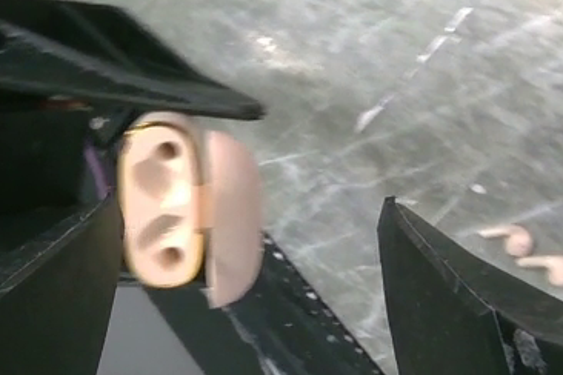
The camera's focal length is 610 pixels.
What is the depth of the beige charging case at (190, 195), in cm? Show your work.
Real size: about 4.9 cm
Edge pixels: (190, 119), (190, 280)
Size in pixels = 280 - 119 = 161 px
Depth = focal length * real size / size in pixels = 610 * 4.9 / 161 = 18.6 cm
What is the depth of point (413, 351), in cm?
11.1
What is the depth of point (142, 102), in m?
0.181
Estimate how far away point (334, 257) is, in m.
0.429
